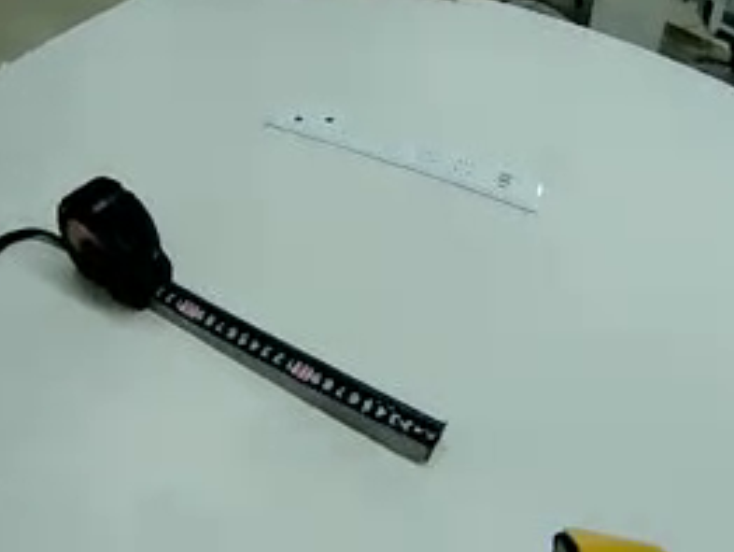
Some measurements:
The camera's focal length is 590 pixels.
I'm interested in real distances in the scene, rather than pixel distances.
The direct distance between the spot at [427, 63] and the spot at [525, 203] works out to 306 mm.
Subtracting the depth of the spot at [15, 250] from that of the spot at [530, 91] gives 293 mm.
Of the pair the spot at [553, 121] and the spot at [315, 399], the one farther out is the spot at [553, 121].
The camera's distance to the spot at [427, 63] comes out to 772 mm.
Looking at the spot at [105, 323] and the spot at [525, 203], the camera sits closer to the spot at [105, 323].
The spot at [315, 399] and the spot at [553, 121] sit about 490 mm from each other.
